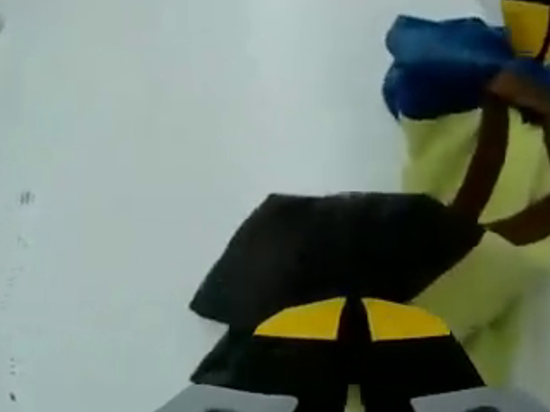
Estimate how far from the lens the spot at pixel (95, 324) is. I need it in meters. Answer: Estimated at 0.247 meters.
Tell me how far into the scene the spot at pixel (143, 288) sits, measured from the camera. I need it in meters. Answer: Estimated at 0.247 meters.
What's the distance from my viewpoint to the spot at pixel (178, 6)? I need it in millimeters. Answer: Close to 356 millimeters.
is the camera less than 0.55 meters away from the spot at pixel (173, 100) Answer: yes
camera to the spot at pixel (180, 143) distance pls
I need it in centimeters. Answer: The depth is 28.2 centimeters.
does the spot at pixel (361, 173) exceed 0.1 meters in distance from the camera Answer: yes
